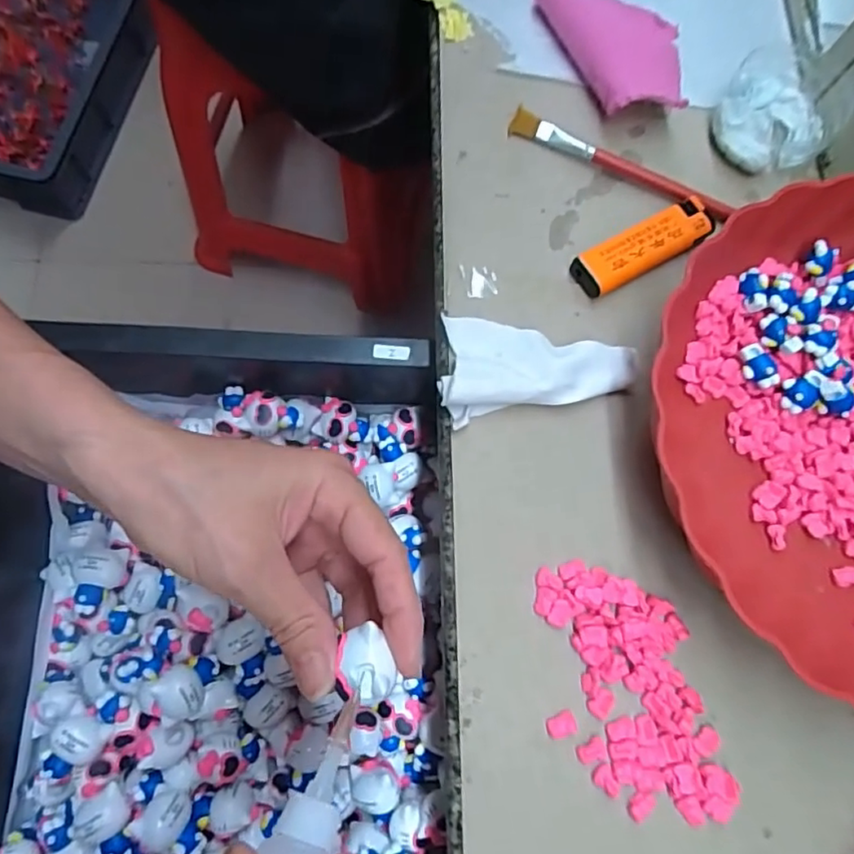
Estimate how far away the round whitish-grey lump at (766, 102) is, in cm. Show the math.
Edge pixels: (765, 47), (765, 173)
True span ≈ 7.1 cm
Span in pixels = 173 − 47 = 126 px
Focal length ≈ 590 px
Distance from the camera = focal length × true span / span in pixels = 590 × 7.1 / 126 = 33.2 cm
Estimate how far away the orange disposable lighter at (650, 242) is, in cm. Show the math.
Edge pixels: (576, 282), (707, 212)
True span ≈ 7.7 cm
Span in pixels = √((707 − 576)² + (282 − 212)²) = 149 px
Distance from the camera = focal length × true span / span in pixels = 590 × 7.7 / 149 = 30.5 cm
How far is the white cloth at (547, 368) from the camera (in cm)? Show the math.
Edge pixels: (441, 377), (627, 387)
True span ≈ 8.9 cm
Span in pixels = √((627 − 441)² + (387 − 377)²) = 186 px
Distance from the camera = focal length × true span / span in pixels = 590 × 8.9 / 186 = 28.2 cm
